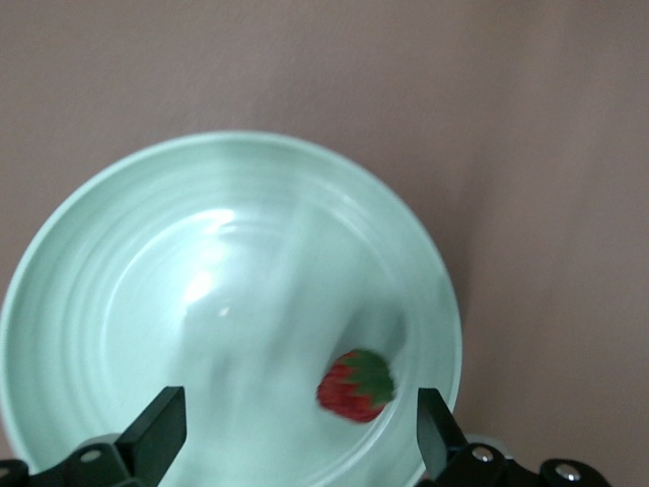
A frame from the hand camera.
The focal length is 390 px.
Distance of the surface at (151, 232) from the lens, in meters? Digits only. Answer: 0.178
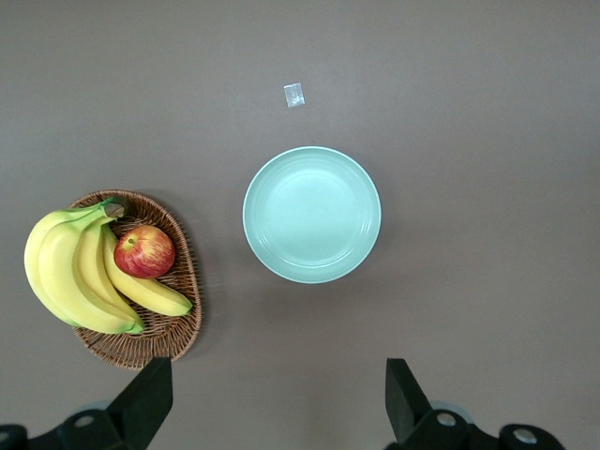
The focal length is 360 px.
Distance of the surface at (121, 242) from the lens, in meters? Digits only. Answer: 0.489
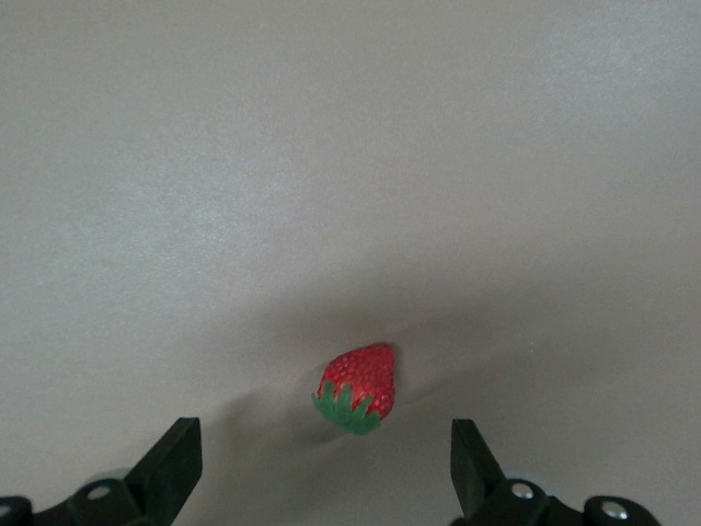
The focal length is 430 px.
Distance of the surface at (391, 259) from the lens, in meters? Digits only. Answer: 0.191
